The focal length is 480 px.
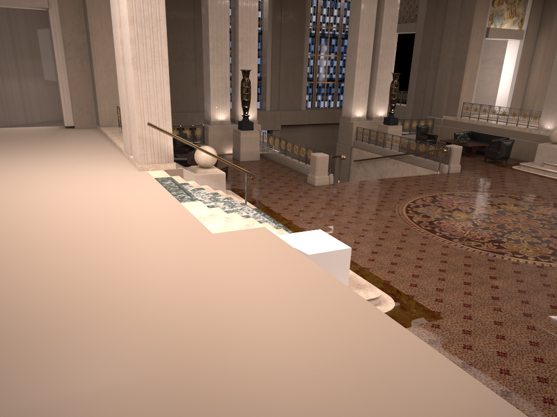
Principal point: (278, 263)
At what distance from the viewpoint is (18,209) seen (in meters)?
7.06

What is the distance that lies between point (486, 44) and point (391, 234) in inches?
811

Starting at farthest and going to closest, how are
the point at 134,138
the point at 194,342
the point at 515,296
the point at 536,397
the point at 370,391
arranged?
1. the point at 134,138
2. the point at 515,296
3. the point at 536,397
4. the point at 194,342
5. the point at 370,391

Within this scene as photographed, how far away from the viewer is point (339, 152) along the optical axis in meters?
19.7

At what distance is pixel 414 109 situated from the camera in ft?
73.7

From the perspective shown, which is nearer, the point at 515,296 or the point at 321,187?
the point at 515,296

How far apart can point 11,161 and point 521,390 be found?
10242 millimetres

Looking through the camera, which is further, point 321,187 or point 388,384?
point 321,187

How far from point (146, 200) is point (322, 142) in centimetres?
2035

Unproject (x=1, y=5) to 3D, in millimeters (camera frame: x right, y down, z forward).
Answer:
(-7514, -7000, 12994)

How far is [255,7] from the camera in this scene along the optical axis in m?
15.7

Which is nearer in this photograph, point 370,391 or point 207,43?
point 370,391

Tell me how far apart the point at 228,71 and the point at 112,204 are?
33.7 feet

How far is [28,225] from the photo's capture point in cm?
646

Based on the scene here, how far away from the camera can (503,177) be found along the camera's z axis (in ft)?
48.0

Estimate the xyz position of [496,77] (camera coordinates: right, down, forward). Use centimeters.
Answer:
(1119, -957, 2461)

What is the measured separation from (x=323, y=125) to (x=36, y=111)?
14155 mm

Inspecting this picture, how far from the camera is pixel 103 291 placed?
4.72 metres

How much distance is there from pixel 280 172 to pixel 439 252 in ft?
22.5

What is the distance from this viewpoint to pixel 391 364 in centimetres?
374

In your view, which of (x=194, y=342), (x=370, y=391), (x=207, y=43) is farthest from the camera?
(x=207, y=43)

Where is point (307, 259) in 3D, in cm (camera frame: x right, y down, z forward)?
(34, -4, 564)

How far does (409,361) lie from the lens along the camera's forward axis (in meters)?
3.78
